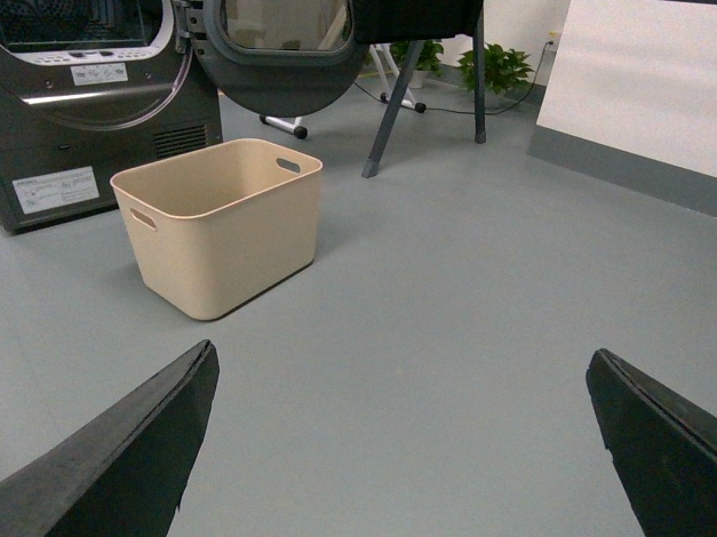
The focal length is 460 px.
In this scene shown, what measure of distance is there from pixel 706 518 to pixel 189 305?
2.975 ft

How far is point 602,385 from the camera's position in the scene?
0.307ft

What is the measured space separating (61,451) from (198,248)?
0.790 meters

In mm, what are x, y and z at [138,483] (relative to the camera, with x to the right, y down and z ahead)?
(-35, 34, 71)

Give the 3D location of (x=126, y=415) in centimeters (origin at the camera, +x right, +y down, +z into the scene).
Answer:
(-3.8, 2.4, 7.3)

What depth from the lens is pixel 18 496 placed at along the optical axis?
58 mm

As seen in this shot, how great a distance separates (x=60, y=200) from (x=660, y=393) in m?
1.355

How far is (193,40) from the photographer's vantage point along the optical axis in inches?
45.53

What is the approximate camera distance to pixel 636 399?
0.272 ft

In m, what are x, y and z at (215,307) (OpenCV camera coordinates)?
(-0.282, 0.078, 0.900)

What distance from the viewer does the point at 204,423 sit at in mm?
94

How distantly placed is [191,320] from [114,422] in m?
0.891

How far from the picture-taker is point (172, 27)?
1187 millimetres

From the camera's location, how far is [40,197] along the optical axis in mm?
1120

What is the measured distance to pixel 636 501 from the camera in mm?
85

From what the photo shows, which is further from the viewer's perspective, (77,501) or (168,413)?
(168,413)

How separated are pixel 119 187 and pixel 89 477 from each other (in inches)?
37.67

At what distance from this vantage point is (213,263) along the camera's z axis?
0.848 m

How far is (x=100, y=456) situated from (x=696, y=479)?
3.59 inches
